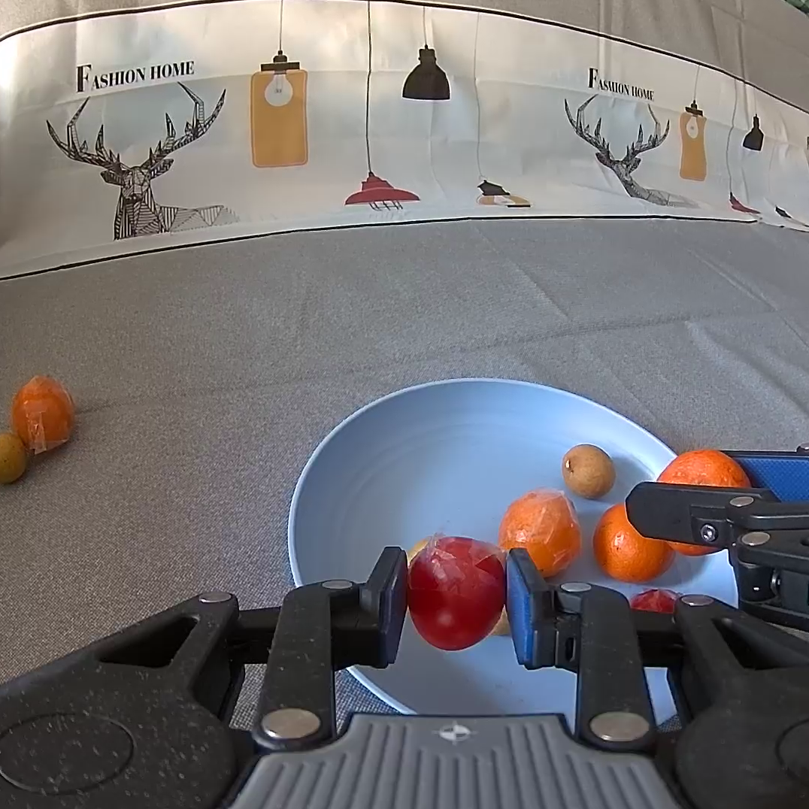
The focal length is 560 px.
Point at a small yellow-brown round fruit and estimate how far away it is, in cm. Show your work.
Position in the image: (589, 472)
Edge pixels: (589, 444), (589, 498)
Size in the image = 498 - 444 = 54 px
Physical size ≈ 2.7 cm
Distance from the camera = focal length * physical size / size in the image = 560 * 2.7 / 54 = 28.0 cm
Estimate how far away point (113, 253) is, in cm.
40.7
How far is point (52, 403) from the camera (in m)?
0.234
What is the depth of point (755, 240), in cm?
69.0
